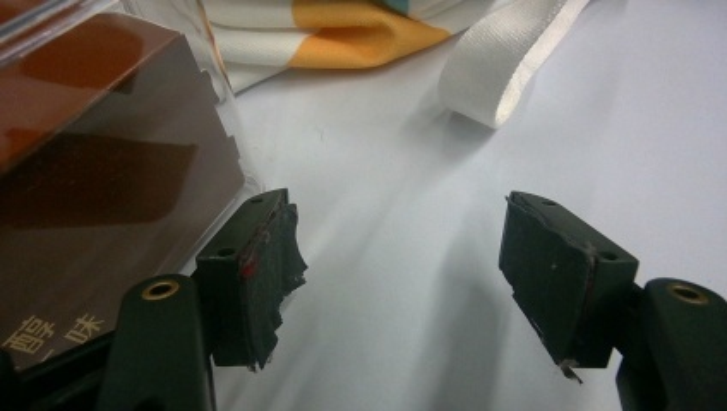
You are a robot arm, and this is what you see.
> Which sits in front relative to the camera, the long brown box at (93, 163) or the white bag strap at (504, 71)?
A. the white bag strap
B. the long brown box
B
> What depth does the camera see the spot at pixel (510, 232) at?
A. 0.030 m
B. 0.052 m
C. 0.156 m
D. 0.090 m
D
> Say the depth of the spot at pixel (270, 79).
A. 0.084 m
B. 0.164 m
B
